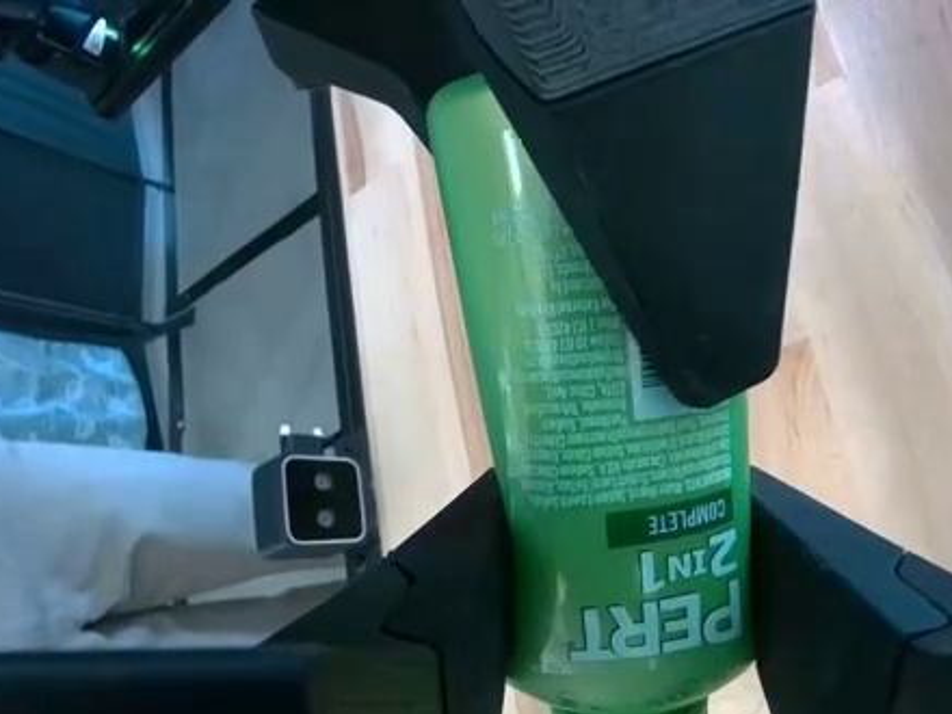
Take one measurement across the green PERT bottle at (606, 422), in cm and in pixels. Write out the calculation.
Physical size ≈ 3.1 cm
Edge pixels: (490, 440), (742, 403)
Apparent size = √((742 − 490)² + (440 − 403)²) = 255 px
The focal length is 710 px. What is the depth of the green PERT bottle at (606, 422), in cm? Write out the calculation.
Depth = focal length × physical size / apparent size = 710 × 3.1 / 255 = 8.6 cm
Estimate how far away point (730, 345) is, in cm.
7.8
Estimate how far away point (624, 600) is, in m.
0.081
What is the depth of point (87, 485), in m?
0.878
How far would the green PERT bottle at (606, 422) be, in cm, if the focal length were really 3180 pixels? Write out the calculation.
Depth = focal length × physical size / apparent size = 3180 × 3.1 / 255 = 38.7 cm
